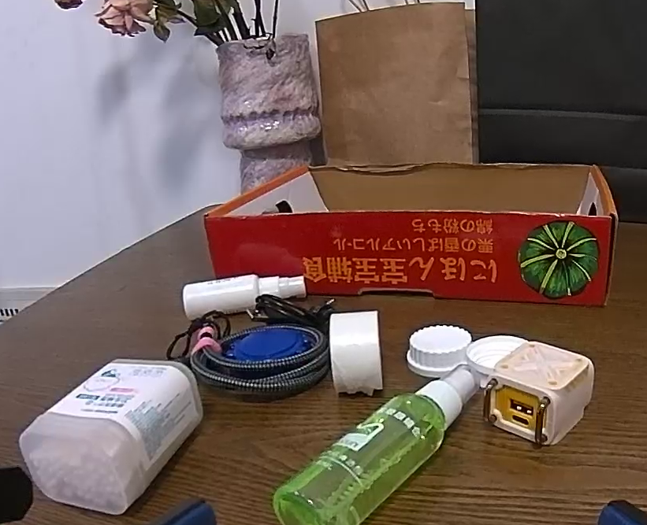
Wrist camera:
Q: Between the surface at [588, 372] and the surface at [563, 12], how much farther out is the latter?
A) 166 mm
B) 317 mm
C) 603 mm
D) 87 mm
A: B
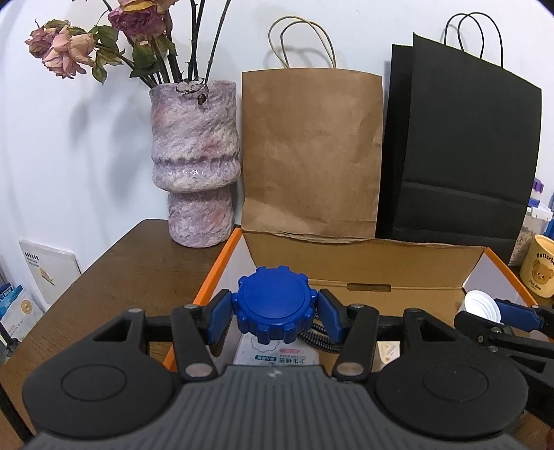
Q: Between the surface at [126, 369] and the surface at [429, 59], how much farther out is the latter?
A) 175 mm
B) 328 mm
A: A
